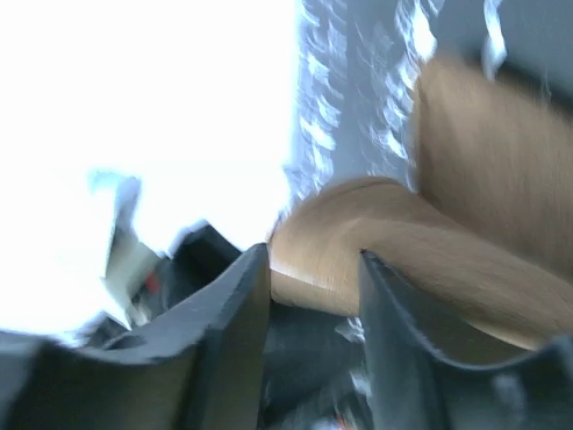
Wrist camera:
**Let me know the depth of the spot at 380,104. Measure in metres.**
~0.297 metres.

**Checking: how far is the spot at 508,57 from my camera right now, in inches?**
~6.4 inches.

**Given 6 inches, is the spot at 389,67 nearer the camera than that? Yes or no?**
No.

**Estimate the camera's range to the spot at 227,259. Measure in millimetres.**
~279 millimetres.

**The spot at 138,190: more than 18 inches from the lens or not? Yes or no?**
No.

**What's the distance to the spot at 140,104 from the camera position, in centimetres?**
~54.5 centimetres.

